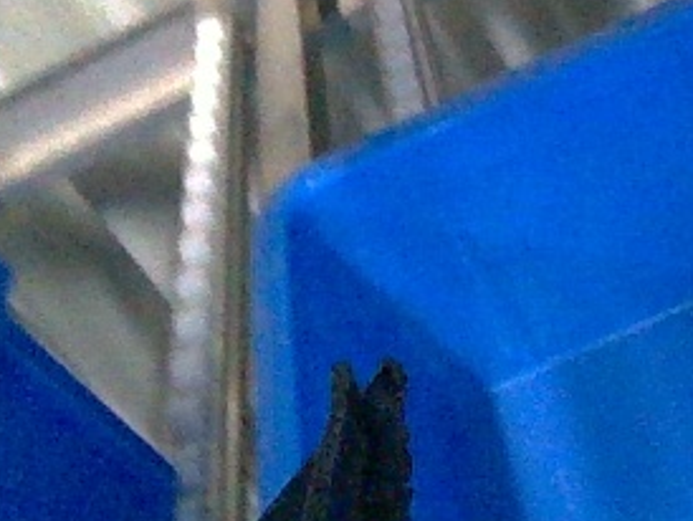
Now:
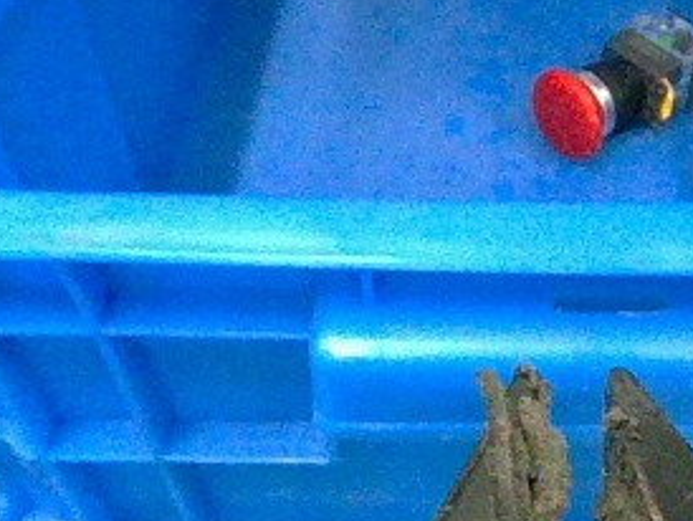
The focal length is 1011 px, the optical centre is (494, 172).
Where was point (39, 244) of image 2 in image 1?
out of view
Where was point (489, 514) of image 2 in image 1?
on the gripper
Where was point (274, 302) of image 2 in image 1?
out of view
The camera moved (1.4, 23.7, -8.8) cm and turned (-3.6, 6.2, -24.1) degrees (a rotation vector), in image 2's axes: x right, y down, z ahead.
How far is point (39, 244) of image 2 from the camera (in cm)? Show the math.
Match in image 1: out of view, so can't triangulate
Depth ≈ 16.8 cm
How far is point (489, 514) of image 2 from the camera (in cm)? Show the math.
Match in image 1: it moves with the camera, so can't triangulate
Depth ≈ 7.7 cm
